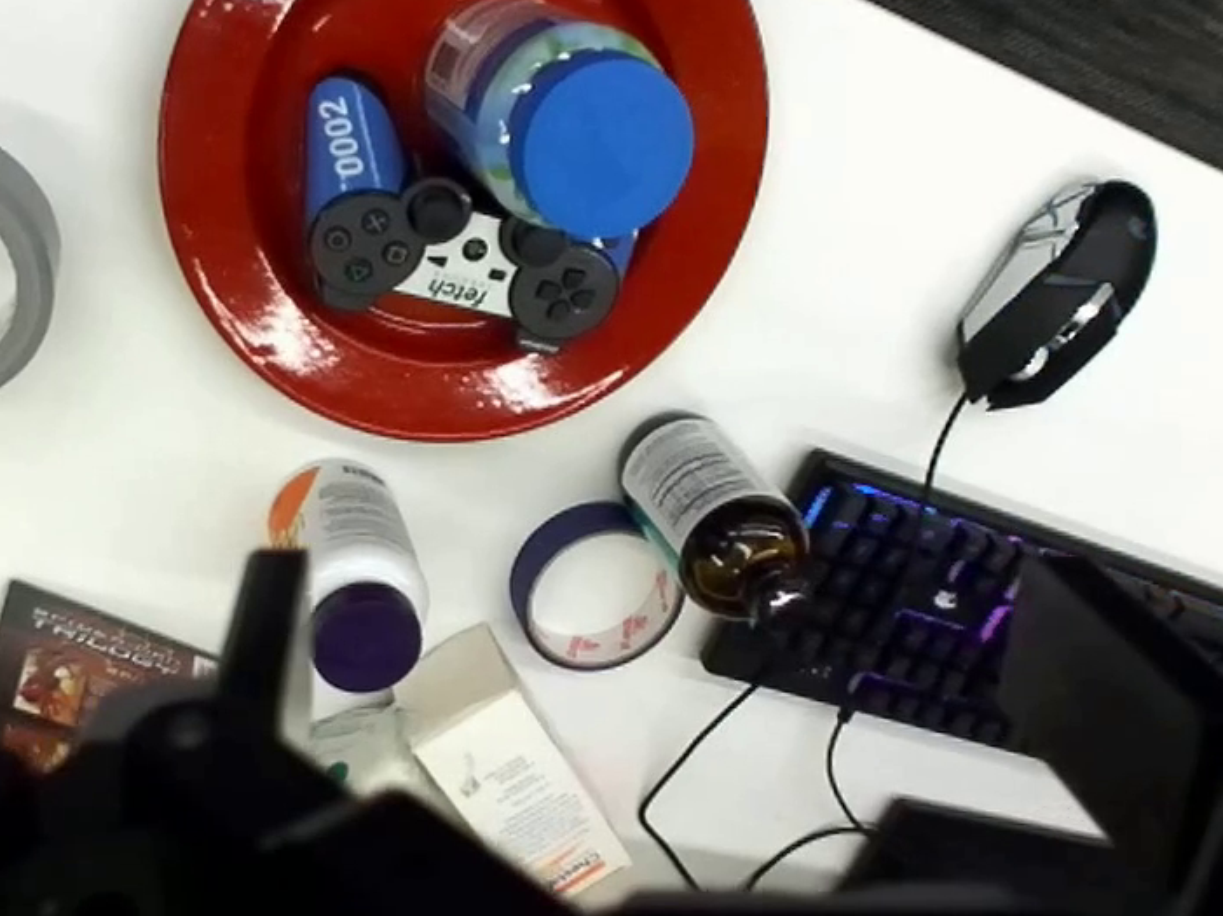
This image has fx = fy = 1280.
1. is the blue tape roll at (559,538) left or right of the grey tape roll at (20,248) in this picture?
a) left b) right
b
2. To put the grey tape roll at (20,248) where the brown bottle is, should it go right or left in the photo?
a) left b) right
b
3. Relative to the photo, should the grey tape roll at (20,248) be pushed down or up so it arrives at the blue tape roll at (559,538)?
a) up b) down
b
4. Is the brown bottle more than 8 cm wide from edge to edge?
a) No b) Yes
a
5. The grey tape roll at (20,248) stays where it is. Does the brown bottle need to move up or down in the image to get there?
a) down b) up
b
